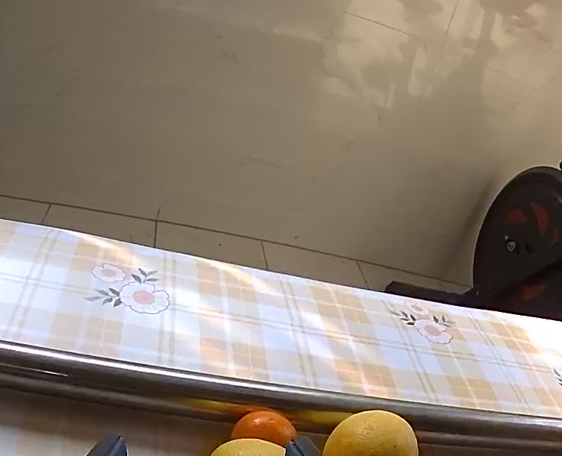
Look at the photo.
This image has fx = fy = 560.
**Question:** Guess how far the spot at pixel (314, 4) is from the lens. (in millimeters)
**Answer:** around 1320 millimeters

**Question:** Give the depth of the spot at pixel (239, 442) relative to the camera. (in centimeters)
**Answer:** around 26.1 centimeters

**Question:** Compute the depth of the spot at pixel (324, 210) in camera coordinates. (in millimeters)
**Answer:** around 1587 millimeters

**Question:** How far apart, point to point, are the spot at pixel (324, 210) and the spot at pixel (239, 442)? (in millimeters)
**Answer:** around 1342 millimeters

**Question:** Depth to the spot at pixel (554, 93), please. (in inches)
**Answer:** around 59.3 inches

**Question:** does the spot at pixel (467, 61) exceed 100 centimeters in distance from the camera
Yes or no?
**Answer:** yes

